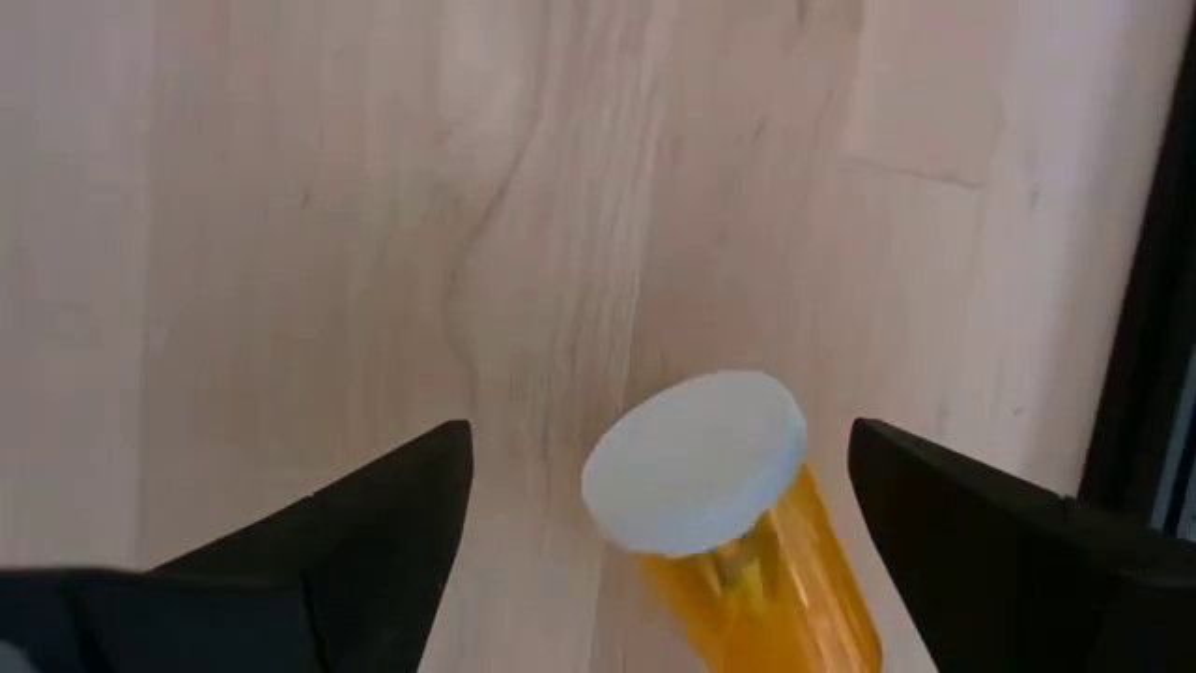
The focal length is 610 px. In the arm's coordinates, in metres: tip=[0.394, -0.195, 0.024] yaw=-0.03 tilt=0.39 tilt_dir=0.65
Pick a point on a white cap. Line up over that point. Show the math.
White cap: pixel (696, 460)
Going straight down, the gripper lands at: (631, 419)
Offset right in the image ≈ 0.007 m
Offset up in the image ≈ -0.005 m
Image right, in the arm's axes = (cos(yaw), sin(yaw)) = (cos(-0.03), sin(-0.03)) = (1.000, -0.030)
Image up, in the arm's axes = (-sin(yaw), cos(yaw)) = (0.030, 1.000)
Move = offset right × image right + offset up × image up = 0.007 × (1.000, -0.030) + (-0.005) × (0.030, 1.000) = (0.007, -0.005) m
New position = tip + move = (0.394, -0.195) + (0.007, -0.005) = (0.401, -0.200) m
Distance to move = √(0.007² + (-0.005)²) = 0.009 m
Already lined up (within 0.02 m)? 0.009 < 0.02, so yes
